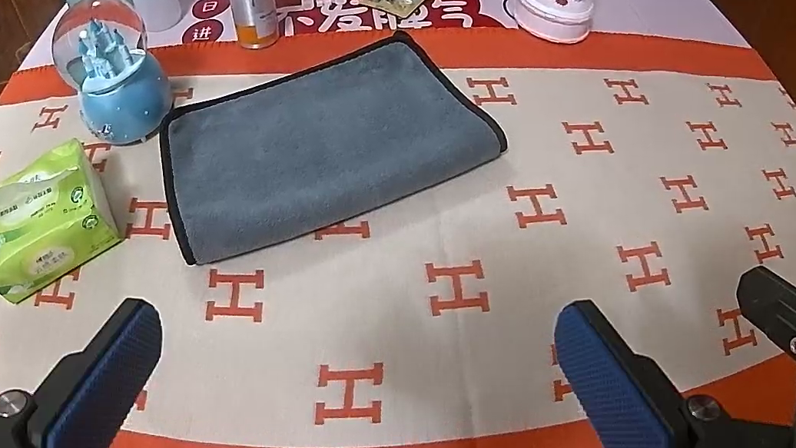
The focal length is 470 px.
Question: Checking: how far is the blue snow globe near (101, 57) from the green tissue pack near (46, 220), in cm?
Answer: 16.7 cm

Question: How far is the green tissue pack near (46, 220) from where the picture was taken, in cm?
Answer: 33.6 cm

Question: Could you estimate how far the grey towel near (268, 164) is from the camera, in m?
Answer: 0.426 m

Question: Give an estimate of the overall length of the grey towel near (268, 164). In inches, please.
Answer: 11.6 in

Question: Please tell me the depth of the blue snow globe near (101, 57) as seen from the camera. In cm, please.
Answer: 40.4 cm

